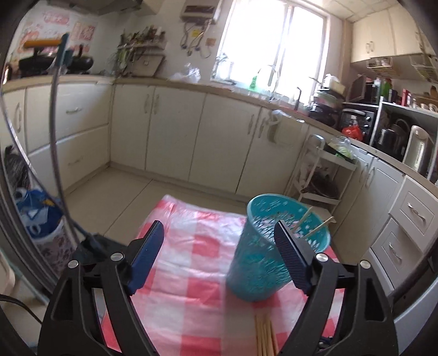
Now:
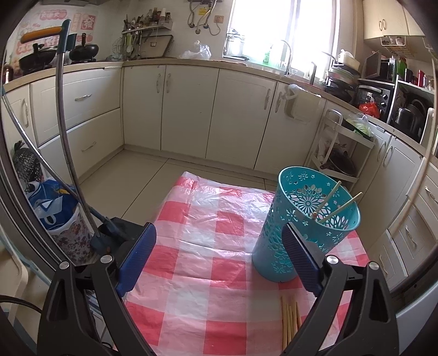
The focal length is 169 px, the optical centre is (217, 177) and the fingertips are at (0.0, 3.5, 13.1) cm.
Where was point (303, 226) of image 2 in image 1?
[269, 251]
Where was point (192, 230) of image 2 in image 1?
[170, 251]
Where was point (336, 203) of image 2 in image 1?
[307, 227]
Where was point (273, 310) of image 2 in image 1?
[247, 327]
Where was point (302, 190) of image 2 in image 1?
[274, 216]
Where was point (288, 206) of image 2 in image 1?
[255, 233]
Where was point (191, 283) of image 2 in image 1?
[167, 300]
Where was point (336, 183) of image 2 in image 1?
[307, 209]
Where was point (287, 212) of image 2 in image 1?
[253, 238]
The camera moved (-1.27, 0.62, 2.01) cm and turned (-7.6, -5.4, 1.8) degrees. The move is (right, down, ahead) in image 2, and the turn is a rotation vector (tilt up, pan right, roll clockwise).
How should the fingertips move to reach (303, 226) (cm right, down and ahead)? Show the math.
Same point in image 1: (269, 251)
Lens distortion: too large to triangulate
Depth ≈ 15.5 cm
Right of the camera ≈ 8.9 cm
Down from the camera ≈ 5.1 cm
From the fingertips = (right, down, depth) - fingertips = (8.9, 5.1, 15.5) - (0.0, 3.5, 13.1) = (8.9, 1.6, 2.4) cm
If I closed now, would that point be between the fingertips? no
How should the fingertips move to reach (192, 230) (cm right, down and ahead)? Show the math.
Same point in image 1: (170, 251)
Lens distortion: too large to triangulate
Depth ≈ 29.5 cm
Right of the camera ≈ -4.6 cm
Down from the camera ≈ 9.6 cm
From the fingertips = (right, down, depth) - fingertips = (-4.6, 9.6, 29.5) - (0.0, 3.5, 13.1) = (-4.6, 6.1, 16.4) cm
If I closed now, would that point be between the fingertips? no
